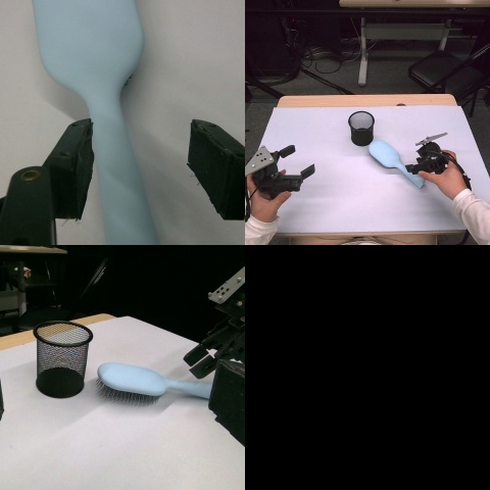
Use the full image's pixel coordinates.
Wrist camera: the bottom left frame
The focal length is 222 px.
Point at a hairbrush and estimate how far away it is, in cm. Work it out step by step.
Location: (141, 382)
Edge pixels: (150, 403), (155, 372)
Apparent size = sqrt((155 - 150)**2 + (403 - 372)**2) = 31 px
Physical size ~ 5.4 cm
Distance = focal length * physical size / apparent size = 222 * 5.4 / 31 = 38.7 cm
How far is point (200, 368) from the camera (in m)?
0.35
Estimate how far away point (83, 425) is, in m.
0.31
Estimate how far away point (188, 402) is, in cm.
38.5
